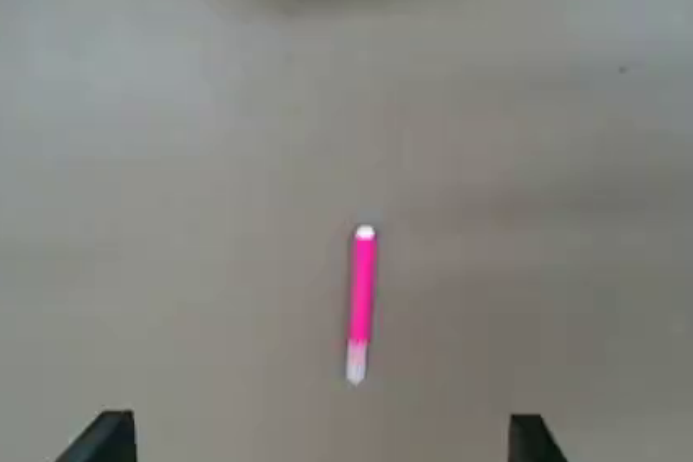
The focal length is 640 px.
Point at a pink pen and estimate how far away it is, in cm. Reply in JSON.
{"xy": [361, 305], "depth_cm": 52.0}
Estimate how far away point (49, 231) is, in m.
0.51
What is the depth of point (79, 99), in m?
0.49
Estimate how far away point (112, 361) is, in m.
0.54
